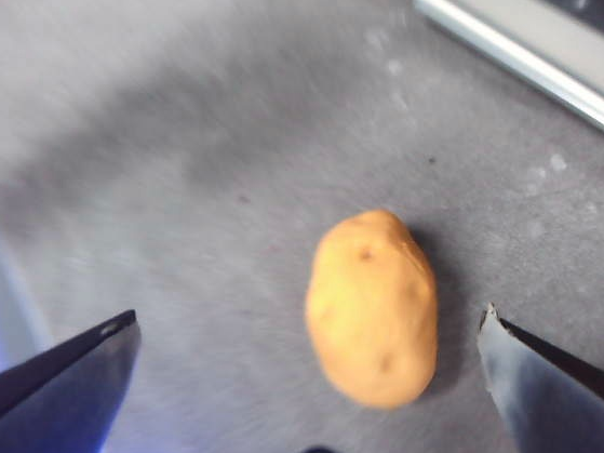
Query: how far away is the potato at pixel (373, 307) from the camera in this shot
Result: 21.2 cm
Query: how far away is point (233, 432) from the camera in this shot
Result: 26.0 cm
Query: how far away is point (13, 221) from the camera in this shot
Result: 36.5 cm
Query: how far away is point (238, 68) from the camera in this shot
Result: 37.4 cm
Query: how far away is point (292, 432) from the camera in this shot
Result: 25.2 cm
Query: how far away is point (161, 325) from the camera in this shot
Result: 29.7 cm
